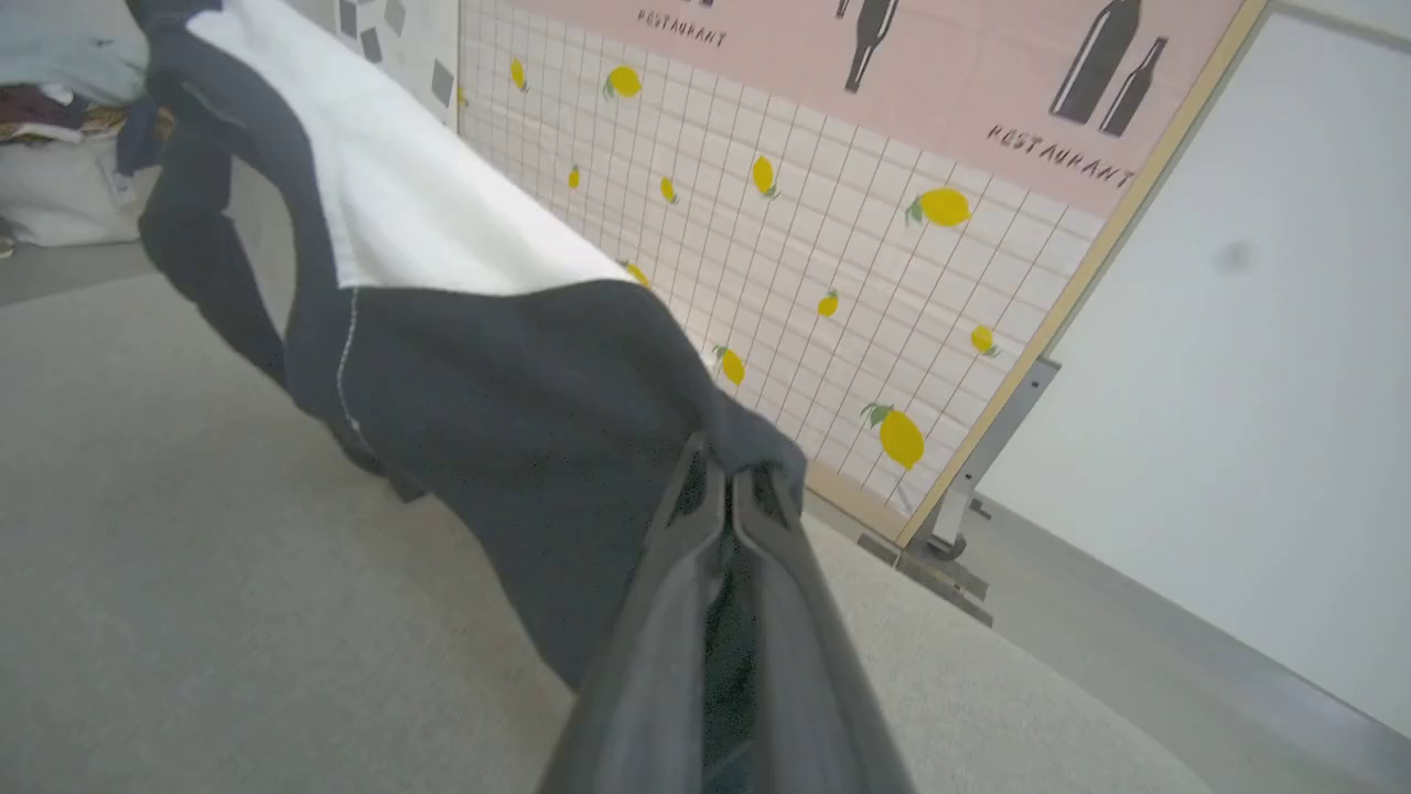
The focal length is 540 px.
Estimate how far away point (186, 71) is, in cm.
15.5
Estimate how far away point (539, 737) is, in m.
0.29
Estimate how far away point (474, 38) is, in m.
1.14
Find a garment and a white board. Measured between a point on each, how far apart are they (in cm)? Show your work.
Garment: at (487, 354), depth ≈ 13.8 cm
White board: at (1207, 455), depth ≈ 83.2 cm
Offset in the image plane ≈ 86.4 cm
Depth offset = 83.2 − 13.8 = 69.4 cm
Distance = √(offset in the image plane² + depth offset²) = √(86.4² + 69.4²) = 110.8 cm
